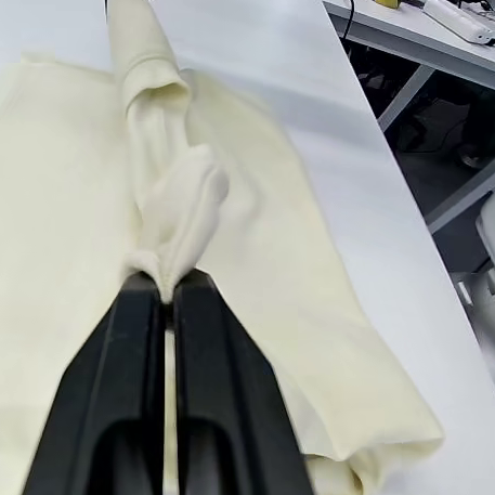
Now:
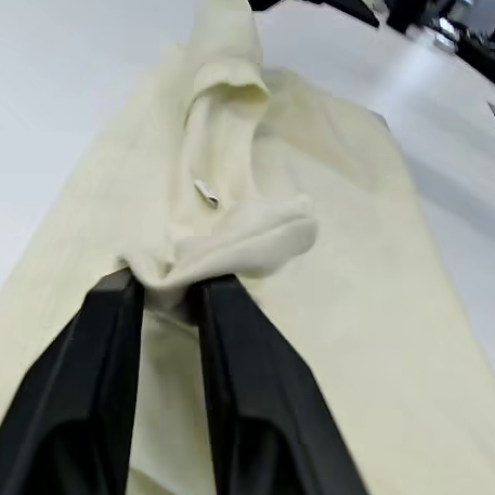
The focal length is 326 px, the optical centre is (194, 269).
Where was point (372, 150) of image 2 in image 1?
[195, 109]
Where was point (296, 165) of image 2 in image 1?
[113, 147]
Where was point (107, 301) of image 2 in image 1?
on the gripper
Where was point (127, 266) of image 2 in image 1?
on the gripper
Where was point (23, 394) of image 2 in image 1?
on the gripper
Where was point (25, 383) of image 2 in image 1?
on the gripper
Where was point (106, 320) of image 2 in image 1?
on the gripper
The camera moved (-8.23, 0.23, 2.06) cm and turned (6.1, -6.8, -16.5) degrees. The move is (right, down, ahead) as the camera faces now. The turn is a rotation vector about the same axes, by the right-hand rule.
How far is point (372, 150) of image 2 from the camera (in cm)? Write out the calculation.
Same point in image 1: (195, 109)
Lens distortion: small
Corrected for the turn = (195, 109) rotated by (-6.1, 6.8, 16.5) degrees = (272, 160)
Disparity in x = 272 - 372 = -100 px
Pixels from centre = 272 - 194 = 78 px
Depth = (focal length * move right - pixels from centre * move ahead) / disparity = (326 * (-8.23) - 78 * 2.06) / (-100) = (-2682.98 - 160.68) / (-100) = -2843.66 / (-100) = 28.4 cm
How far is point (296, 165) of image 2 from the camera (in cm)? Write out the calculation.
Same point in image 1: (113, 147)
Lens distortion: small
Corrected for the turn = (113, 147) rotated by (-6.1, 6.8, 16.5) degrees = (186, 175)
Disparity in x = 186 - 296 = -110 px
Pixels from centre = 186 - 194 = -8 px
Depth = (focal length * move right - pixels from centre * move ahead) / disparity = (326 * (-8.23) - (-8) * 2.06) / (-110) = (-2682.98 - (-16.48)) / (-110) = -2666.5 / (-110) = 24.2 cm
